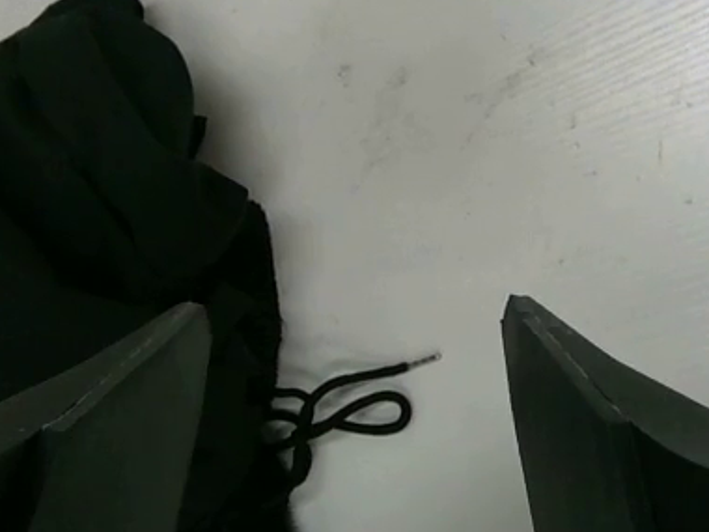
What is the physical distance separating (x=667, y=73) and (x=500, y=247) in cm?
10.3

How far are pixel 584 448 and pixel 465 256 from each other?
0.253 m

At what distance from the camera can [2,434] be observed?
3.33 inches

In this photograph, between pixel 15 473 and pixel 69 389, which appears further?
pixel 69 389

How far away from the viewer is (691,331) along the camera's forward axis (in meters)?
0.302

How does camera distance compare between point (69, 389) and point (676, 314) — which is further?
point (676, 314)

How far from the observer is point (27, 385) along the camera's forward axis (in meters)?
0.311

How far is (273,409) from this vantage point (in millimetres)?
378

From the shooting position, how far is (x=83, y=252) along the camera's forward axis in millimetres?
328

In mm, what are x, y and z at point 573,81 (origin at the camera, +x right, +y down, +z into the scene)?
(96, -81, 316)

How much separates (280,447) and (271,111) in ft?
0.561

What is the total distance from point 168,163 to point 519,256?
162 millimetres

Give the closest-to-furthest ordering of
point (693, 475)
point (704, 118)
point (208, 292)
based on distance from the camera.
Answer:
1. point (693, 475)
2. point (704, 118)
3. point (208, 292)

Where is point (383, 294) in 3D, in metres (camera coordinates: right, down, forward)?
(0.014, 0.013, 0.362)

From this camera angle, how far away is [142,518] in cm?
11.2

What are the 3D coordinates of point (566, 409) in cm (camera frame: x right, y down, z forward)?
(2.9, 2.0, 10.1)

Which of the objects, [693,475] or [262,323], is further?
[262,323]

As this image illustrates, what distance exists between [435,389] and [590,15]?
184mm

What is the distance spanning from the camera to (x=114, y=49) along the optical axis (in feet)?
1.096

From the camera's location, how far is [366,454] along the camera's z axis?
373mm

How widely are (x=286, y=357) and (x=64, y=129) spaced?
155 millimetres

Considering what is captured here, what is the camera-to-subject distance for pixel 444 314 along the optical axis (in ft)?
1.146

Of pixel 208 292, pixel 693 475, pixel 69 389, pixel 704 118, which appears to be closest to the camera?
pixel 693 475
